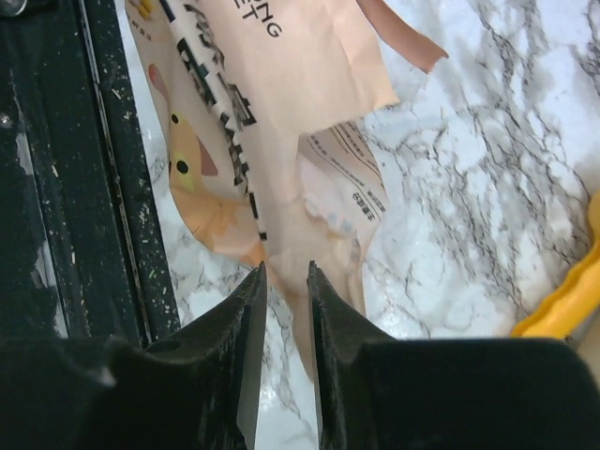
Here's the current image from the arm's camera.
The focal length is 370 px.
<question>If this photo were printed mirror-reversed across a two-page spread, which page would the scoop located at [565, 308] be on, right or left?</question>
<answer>Left</answer>
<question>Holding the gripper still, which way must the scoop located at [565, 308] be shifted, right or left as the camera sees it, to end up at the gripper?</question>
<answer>Left</answer>
